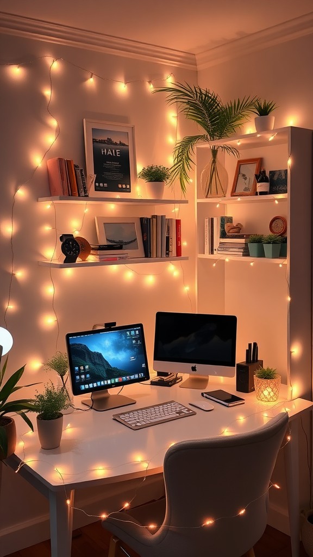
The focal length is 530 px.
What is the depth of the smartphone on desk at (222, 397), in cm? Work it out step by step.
Opposite edges: (201, 392), (244, 402)
Real span ≈ 22.1 cm
Apparent span = √((244 - 201)² + (402 - 392)²) = 44 px
Distance from the camera = focal length × real span / apparent span = 530 × 22.1 / 44 = 266.2 cm
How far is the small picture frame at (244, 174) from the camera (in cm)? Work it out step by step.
Opposite edges: (250, 158), (242, 196)
Real span ≈ 22.1 cm
Apparent span = √((250 - 242)² + (196 - 158)²) = 39 px
Distance from the camera = focal length × real span / apparent span = 530 × 22.1 / 39 = 300.3 cm
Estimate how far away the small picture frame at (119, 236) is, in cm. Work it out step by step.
Opposite edges: (97, 236), (141, 236)
Real span ≈ 25.1 cm
Apparent span = 141 - 97 = 44 px
Distance from the camera = focal length × real span / apparent span = 530 × 25.1 / 44 = 302.3 cm
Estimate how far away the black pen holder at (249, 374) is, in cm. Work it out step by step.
Opposite edges: (244, 361), (244, 393)
Real span ≈ 16.6 cm
Apparent span = 393 - 361 = 32 px
Distance from the camera = focal length × real span / apparent span = 530 × 16.6 / 32 = 274.9 cm
